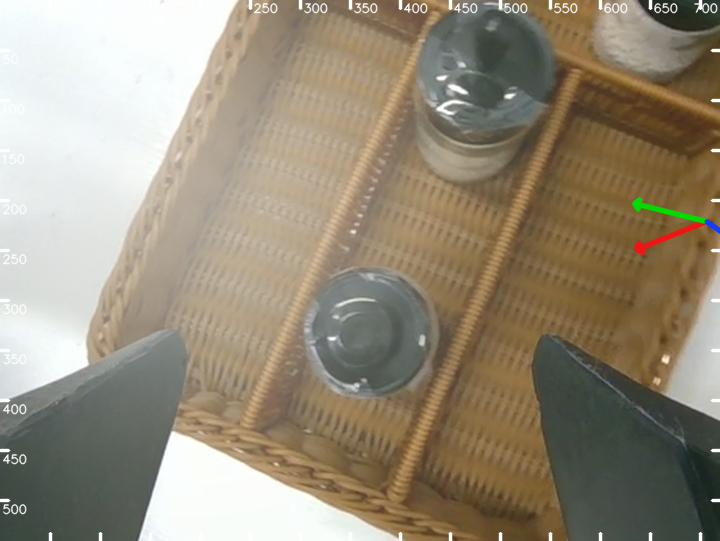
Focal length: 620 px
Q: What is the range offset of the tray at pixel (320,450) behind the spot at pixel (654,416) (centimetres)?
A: Estimated 26.3 cm.
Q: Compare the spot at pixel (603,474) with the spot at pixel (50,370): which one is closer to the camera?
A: Should be the spot at pixel (603,474).
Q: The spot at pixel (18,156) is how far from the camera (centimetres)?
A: Roughly 41.5 cm.
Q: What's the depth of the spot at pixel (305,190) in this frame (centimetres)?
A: It's 39.0 cm away.
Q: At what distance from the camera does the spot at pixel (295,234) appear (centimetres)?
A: It's roughly 38.8 cm from the lens.
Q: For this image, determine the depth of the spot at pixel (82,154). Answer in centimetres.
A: Depth: 41.1 cm.
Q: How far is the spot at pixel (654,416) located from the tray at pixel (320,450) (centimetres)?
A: About 28.3 cm, straight-line.
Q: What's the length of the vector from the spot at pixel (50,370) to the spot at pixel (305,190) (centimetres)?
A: My estimate is 20.2 cm.
